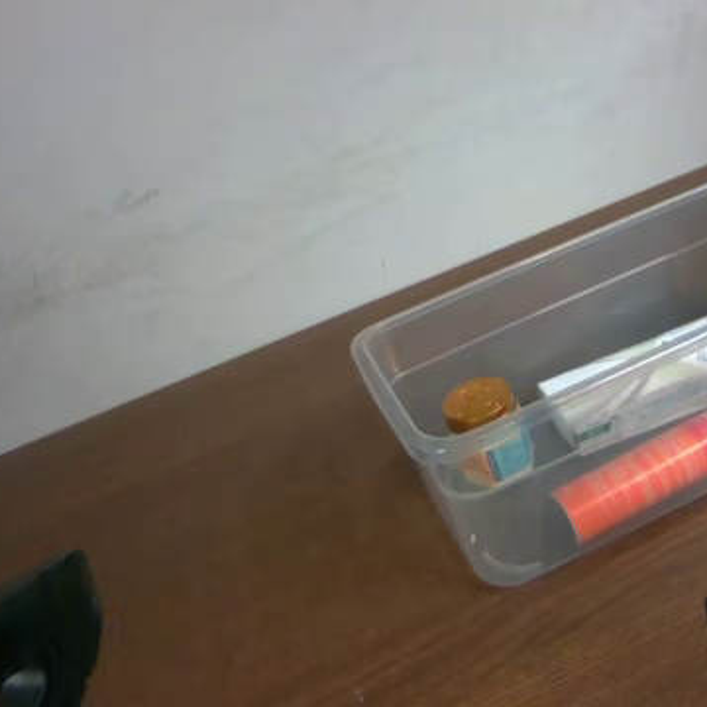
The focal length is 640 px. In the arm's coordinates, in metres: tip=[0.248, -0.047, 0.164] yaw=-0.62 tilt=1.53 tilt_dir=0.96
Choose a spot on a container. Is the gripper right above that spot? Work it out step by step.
Container: at (592, 297)
Going straight down, the gripper lands: below the image
Offset right in the image ≈ 0.085 m
Offset up in the image ≈ 0.293 m
Image right, in the arm's axes = (cos(yaw), sin(yaw)) = (cos(-0.62), sin(-0.62)) = (0.814, -0.581)
Image up, in the arm's axes = (-sin(yaw), cos(yaw)) = (0.581, 0.814)
Move = offset right × image right + offset up × image up = 0.085 × (0.814, -0.581) + 0.293 × (0.581, 0.814) = (0.239, 0.189) m
Target = tip + move = (0.248, -0.047) + (0.239, 0.189) = (0.487, 0.142) m
Distance to move = √(0.239² + 0.189²) = 0.305 m
Lined up (within 0.02 m)? 0.305 ≥ 0.02, so no
